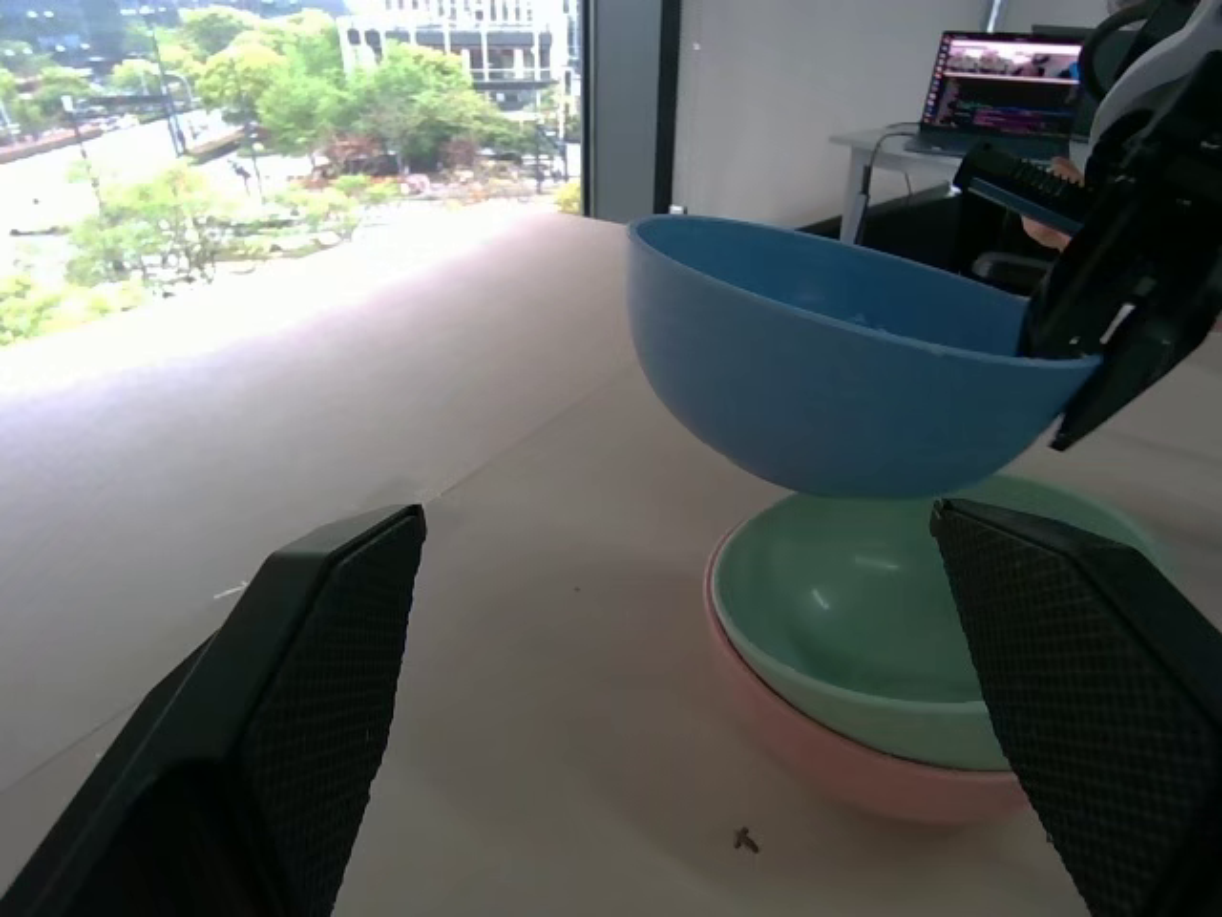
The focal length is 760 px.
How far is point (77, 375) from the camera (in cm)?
49.8
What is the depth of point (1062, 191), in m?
0.26
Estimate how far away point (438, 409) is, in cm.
46.2
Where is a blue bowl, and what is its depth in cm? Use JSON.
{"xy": [846, 371], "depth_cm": 19.4}
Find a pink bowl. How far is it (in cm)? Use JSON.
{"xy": [892, 788], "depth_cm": 20.6}
